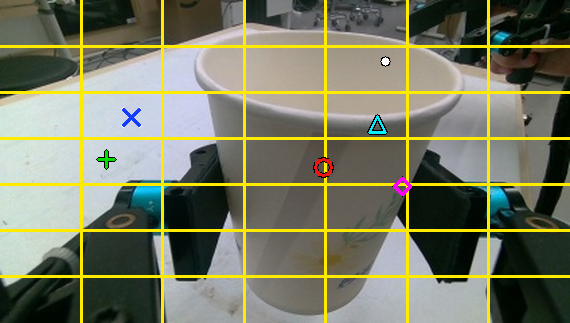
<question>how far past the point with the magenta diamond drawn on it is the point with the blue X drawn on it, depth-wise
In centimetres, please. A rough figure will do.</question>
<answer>Close to 24 centimeters.</answer>
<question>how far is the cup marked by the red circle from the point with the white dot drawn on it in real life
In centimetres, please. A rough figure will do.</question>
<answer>That's roughly 5 centimeters.</answer>
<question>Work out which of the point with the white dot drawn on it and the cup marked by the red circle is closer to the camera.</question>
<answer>The cup marked by the red circle is in front.</answer>
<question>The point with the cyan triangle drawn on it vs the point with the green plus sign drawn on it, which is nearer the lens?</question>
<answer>Looks like the point with the cyan triangle drawn on it.</answer>
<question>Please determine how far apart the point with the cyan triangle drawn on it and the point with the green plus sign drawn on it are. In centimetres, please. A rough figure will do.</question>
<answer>The distance is about 27 centimeters.</answer>
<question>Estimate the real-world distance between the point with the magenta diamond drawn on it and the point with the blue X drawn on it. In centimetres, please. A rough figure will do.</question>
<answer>Straight line: 32 centimeters.</answer>
